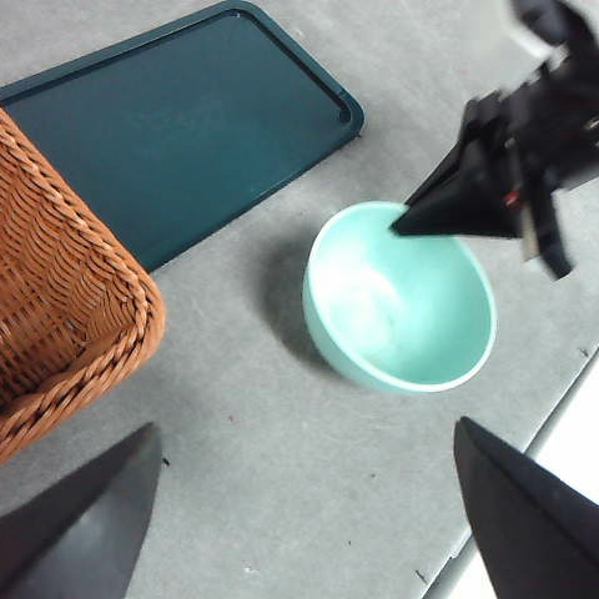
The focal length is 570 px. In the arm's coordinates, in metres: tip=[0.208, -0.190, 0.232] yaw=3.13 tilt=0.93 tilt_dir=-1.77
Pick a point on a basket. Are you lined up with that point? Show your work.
Basket: pixel (40, 300)
Going straight down, the gripper lands at: (214, 563)
Error right in the picture ≈ -0.113 m
Error up in the picture ≈ 0.133 m
Picture right, in the arm's axes = (cos(yaw), sin(yaw)) = (cos(3.13), sin(3.13)) = (-1.000, 0.012)
Picture up, in the arm's axes = (-sin(yaw), cos(yaw)) = (-0.012, -1.000)
Move = error right × picture right + error up × picture up = -0.113 × (-1.000, 0.012) + 0.133 × (-0.012, -1.000) = (0.111, -0.134) m
Goal = tip + move = (0.208, -0.190) + (0.111, -0.134) = (0.319, -0.324) m
Distance to move = √(0.111² + (-0.134)²) = 0.174 m
Lined up (within 0.02 m)? 0.174 ≥ 0.02, so no
